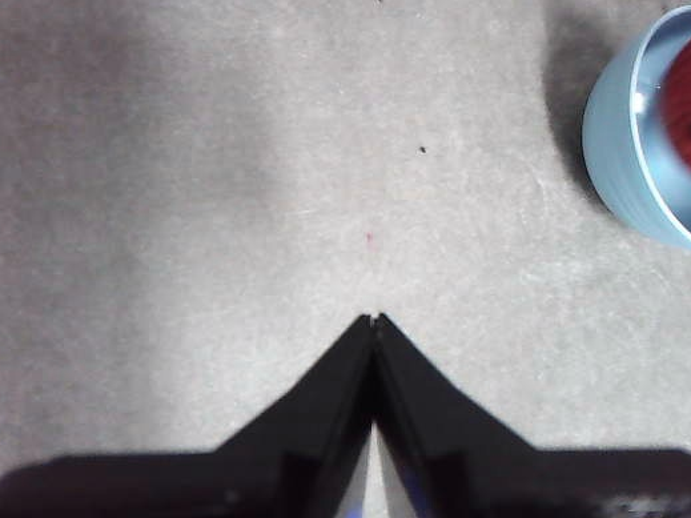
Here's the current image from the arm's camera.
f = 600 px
### How far ahead of your fingertips is the blue bowl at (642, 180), counting only the way the gripper faces? Tell me briefly.
Around 14.3 cm forward.

### Where does the blue bowl sit laterally compared with the fingertips? Tell me briefly.
About 11.4 cm to the right.

